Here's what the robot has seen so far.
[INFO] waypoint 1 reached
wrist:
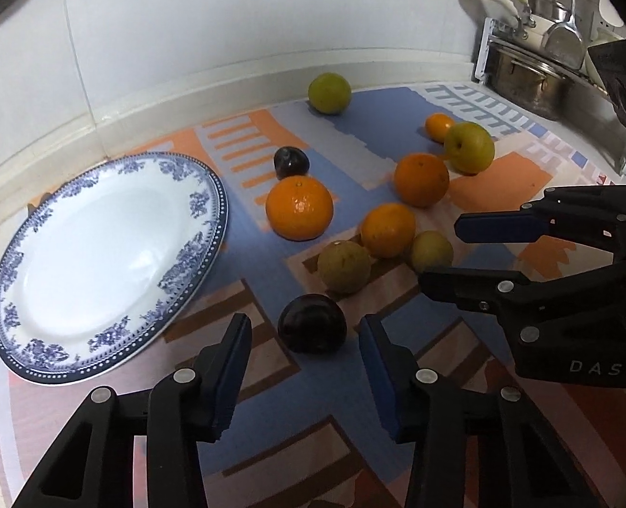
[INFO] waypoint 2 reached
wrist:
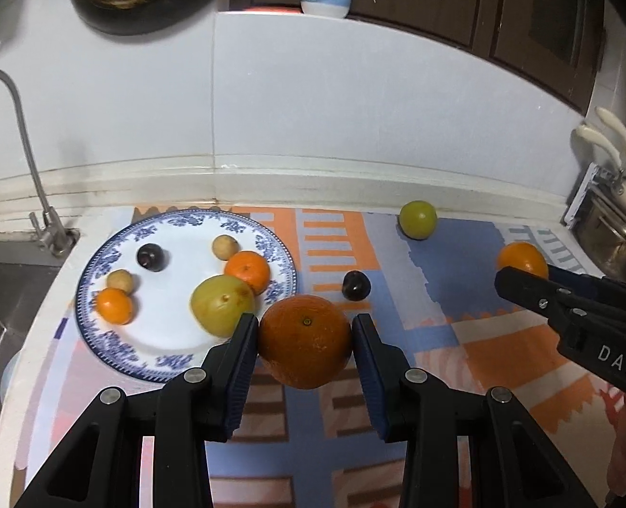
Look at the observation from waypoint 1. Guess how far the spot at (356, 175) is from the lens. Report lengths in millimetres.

230

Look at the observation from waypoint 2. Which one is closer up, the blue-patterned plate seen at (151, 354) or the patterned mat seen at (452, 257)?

blue-patterned plate

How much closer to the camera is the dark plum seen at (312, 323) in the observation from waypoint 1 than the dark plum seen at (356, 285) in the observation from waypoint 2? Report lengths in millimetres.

143

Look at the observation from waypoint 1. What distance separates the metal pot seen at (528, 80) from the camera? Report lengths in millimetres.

385

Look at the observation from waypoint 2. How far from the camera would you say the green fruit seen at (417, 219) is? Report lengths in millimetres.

337

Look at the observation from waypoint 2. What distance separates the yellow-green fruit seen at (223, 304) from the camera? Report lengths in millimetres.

198

